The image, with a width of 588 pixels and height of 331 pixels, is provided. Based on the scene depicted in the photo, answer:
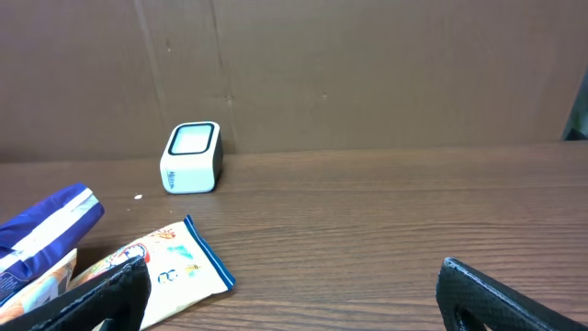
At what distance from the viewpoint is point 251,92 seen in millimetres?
601

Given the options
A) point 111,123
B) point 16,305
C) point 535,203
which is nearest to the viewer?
point 16,305

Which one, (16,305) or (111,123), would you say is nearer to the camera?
(16,305)

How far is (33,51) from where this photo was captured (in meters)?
0.589

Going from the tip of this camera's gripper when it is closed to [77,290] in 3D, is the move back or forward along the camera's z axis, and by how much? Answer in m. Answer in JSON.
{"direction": "back", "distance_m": 0.025}

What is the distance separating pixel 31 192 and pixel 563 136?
1.050 meters

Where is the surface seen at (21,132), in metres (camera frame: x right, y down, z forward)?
(-0.615, -0.072, 0.673)

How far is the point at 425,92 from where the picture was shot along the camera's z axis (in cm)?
57.9

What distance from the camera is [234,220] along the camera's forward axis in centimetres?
43.2

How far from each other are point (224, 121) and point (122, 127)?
231 mm

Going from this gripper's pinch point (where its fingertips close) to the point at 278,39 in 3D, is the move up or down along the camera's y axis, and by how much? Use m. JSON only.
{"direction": "up", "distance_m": 0.267}

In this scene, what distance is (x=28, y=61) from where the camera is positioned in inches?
23.60

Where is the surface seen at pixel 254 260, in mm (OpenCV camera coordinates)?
(-43, 115, 355)

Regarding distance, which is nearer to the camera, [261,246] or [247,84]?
[261,246]

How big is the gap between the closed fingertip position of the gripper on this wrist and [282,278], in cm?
25.1

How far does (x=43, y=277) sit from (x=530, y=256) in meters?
0.494

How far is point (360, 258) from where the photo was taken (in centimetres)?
34.7

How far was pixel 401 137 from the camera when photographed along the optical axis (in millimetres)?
622

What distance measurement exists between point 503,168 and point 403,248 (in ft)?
0.983

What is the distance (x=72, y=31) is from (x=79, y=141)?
9.33 inches

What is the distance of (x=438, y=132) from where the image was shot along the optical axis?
0.613 metres

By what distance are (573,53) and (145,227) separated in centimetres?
78.2

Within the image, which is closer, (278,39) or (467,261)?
(467,261)

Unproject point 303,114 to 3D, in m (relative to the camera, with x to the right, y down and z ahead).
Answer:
(0.025, -0.102, 0.614)

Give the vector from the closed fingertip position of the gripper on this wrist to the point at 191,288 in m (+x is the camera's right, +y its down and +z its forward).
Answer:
(-0.101, 0.091, 0.207)

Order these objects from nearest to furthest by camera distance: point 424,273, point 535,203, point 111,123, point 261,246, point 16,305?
point 16,305
point 424,273
point 261,246
point 535,203
point 111,123

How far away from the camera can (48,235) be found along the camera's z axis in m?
0.291
